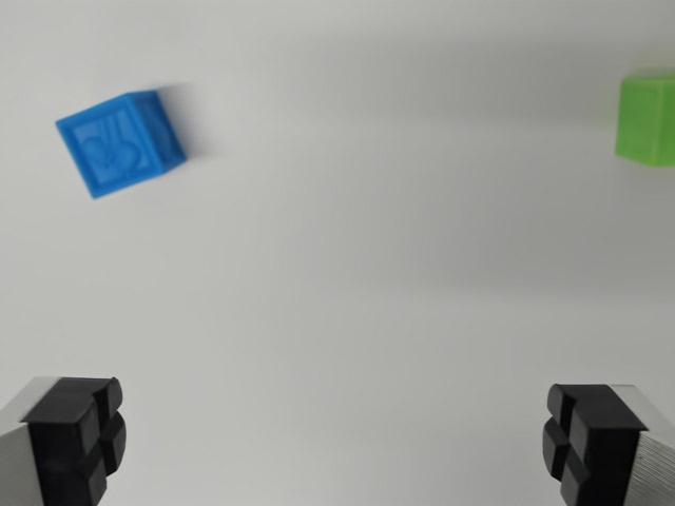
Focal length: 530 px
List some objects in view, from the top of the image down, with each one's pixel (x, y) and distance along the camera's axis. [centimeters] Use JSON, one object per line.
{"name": "green block", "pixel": [645, 131], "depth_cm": 35.0}
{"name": "blue cube", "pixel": [123, 140], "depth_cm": 35.1}

